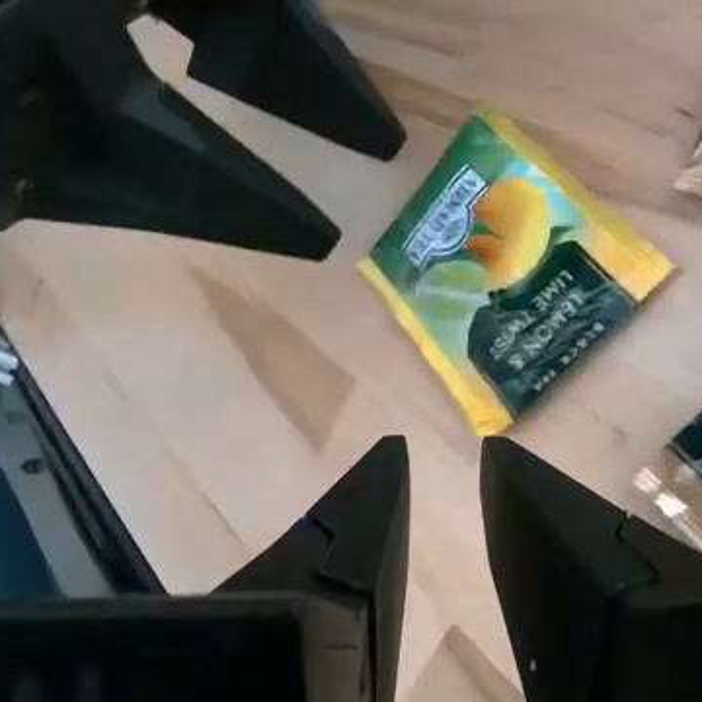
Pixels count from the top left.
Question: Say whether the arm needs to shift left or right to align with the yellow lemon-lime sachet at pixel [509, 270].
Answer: right

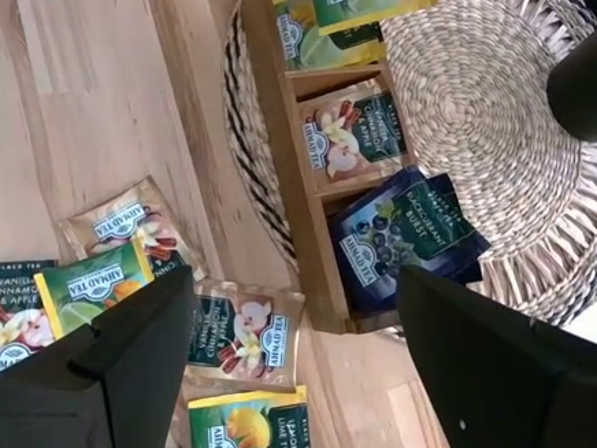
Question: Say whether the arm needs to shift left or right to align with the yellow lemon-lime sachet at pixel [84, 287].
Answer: left

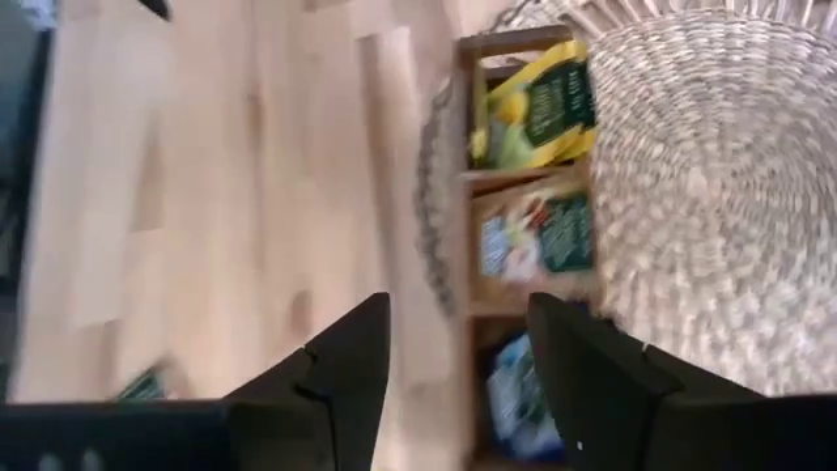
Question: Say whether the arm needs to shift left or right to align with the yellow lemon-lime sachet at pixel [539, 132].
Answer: right

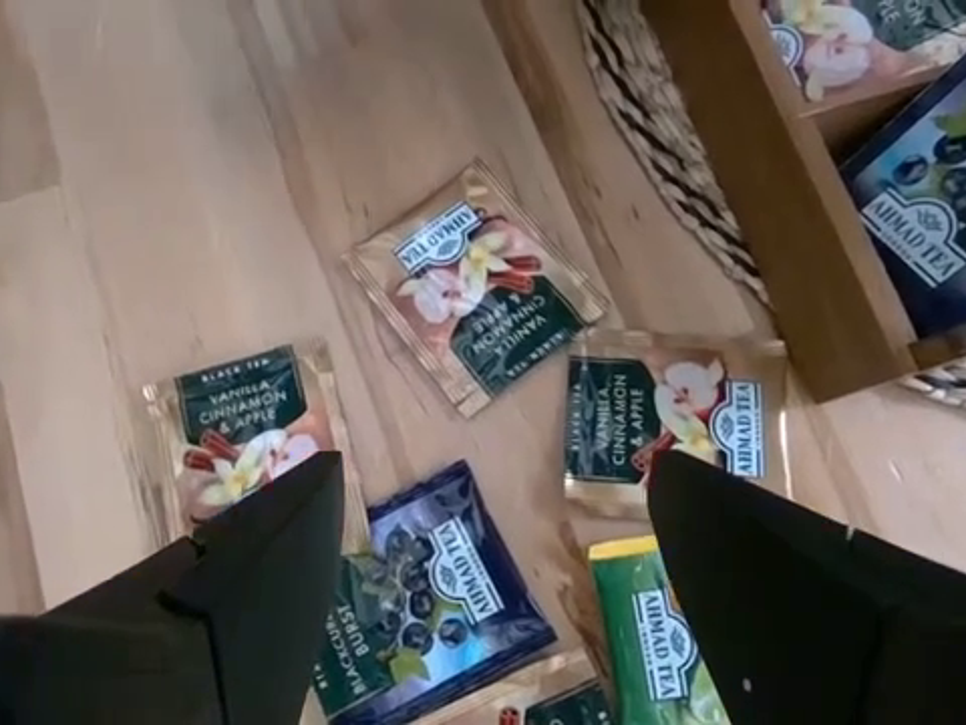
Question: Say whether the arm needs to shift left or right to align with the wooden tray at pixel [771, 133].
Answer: right

